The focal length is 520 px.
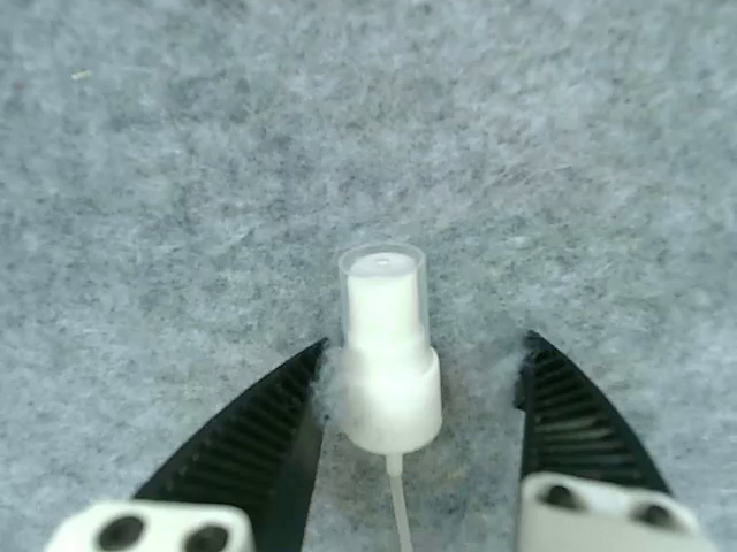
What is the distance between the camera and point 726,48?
0.304 ft

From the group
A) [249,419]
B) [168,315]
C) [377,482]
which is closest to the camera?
[249,419]

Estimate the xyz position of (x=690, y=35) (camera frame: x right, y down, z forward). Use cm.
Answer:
(5.7, -4.2, 9.2)

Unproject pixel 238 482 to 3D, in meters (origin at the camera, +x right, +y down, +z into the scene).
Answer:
(-0.021, 0.034, 0.086)

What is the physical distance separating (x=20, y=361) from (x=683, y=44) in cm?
16.0

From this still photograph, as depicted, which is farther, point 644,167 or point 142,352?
point 142,352

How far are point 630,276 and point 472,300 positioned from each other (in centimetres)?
3.4

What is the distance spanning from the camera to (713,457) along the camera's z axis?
14.0 cm

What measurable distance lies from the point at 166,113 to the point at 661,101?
9.3 cm

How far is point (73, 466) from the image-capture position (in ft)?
0.479

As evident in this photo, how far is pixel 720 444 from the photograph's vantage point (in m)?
0.138

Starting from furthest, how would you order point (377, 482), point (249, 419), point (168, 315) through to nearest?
1. point (377, 482)
2. point (168, 315)
3. point (249, 419)

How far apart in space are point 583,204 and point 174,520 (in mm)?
93

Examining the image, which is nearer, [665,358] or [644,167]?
[644,167]

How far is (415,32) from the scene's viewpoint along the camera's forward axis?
0.093 metres

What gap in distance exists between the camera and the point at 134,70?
0.316 feet

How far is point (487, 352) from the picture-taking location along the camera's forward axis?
0.411 ft

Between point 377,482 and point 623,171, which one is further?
point 377,482

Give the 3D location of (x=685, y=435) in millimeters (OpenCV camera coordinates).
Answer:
(83, 42, 137)

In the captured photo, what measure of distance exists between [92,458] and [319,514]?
6.6 centimetres

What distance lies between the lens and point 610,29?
0.092 meters

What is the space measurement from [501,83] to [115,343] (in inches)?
4.10

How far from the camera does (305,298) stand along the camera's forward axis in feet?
0.390
